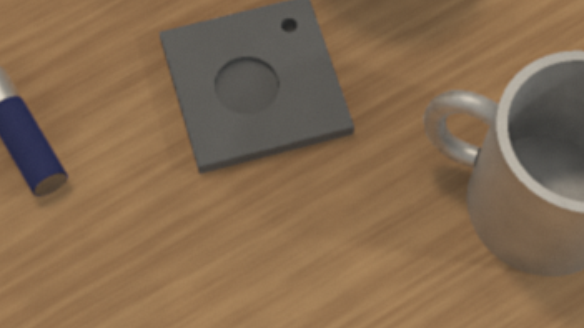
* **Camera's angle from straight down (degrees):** 24 deg
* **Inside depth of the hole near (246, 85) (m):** 0.005 metres
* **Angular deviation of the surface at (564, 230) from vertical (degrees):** 0 deg
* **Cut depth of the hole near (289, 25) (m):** 0.007 metres
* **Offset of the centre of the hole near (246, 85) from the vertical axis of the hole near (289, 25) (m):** 0.039 metres
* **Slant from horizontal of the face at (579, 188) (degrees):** 0 deg
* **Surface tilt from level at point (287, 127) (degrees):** 0 deg
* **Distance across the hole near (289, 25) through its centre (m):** 0.008 metres
